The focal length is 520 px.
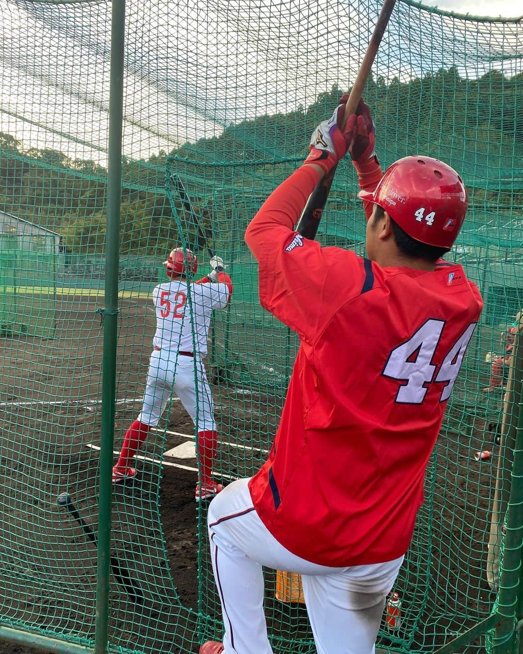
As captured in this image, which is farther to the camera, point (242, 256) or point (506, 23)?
point (242, 256)

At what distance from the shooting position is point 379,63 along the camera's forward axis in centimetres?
327

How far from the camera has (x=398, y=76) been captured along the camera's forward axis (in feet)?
11.2

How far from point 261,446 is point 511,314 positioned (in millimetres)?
3397

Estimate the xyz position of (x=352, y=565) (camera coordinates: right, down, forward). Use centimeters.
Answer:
(29, 75, 164)

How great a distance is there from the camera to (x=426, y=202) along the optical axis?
1564 mm

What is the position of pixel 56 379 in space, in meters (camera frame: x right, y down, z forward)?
(-3.88, 0.99, 9.84)

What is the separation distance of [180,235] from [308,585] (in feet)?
6.14

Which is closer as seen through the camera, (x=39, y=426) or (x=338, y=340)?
(x=338, y=340)

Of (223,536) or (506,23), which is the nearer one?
(223,536)

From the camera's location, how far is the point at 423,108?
151 inches

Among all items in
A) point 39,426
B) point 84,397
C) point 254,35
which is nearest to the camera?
point 254,35

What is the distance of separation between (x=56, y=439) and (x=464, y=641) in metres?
5.10

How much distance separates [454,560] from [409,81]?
11.4 feet

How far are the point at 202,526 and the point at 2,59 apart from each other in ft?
11.6

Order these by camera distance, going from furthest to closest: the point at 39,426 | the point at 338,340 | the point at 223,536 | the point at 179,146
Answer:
the point at 39,426 > the point at 179,146 > the point at 223,536 > the point at 338,340

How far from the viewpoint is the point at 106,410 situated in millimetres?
2516

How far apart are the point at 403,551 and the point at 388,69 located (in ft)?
9.51

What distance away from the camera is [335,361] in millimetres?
1504

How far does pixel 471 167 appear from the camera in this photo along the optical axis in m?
4.96

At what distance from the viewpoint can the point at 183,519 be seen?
14.5 ft

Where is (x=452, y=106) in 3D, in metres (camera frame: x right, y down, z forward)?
(1.36, -1.56, 3.69)

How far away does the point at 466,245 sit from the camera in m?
4.46
